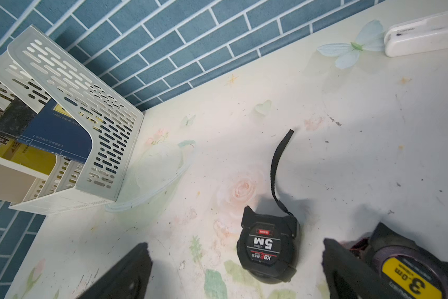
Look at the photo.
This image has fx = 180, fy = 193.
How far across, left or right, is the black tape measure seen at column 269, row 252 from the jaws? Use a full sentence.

The horizontal offset in the image from the tool tip to the black tape measure seen at column 269, row 252 is 1.6 in right.

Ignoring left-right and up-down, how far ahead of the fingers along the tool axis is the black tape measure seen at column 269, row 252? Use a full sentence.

The along-axis distance from the fingertips to the black tape measure seen at column 269, row 252 works out to 2.5 in.

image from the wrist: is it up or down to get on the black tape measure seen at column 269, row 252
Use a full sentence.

Aiming the end effector at the black tape measure seen at column 269, row 252 requires, in the camera image, a move down.

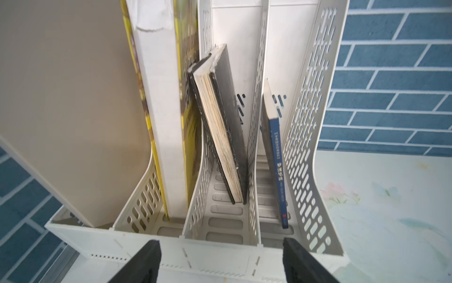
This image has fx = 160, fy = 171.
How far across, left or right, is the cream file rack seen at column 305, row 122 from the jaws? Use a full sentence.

The horizontal offset in the image from the tool tip to the cream file rack seen at column 305, row 122 is 5.6 in right.

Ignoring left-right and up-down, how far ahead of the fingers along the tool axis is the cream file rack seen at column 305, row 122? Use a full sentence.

The along-axis distance from the fingertips to the cream file rack seen at column 305, row 122 works out to 7.6 in.

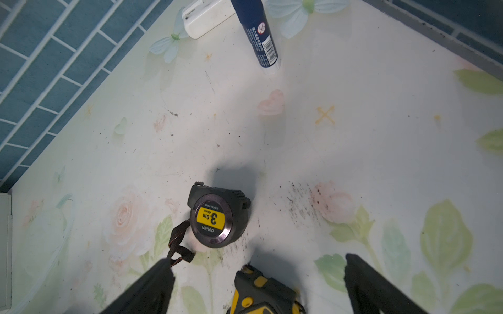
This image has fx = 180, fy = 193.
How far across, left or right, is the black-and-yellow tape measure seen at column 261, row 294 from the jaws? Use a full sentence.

The horizontal offset in the image from the tool tip to the black-and-yellow tape measure seen at column 261, row 294 is 0.2 in right.

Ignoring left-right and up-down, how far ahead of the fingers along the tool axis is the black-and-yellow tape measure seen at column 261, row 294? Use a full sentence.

The along-axis distance from the fingertips to the black-and-yellow tape measure seen at column 261, row 294 works out to 1.1 in.

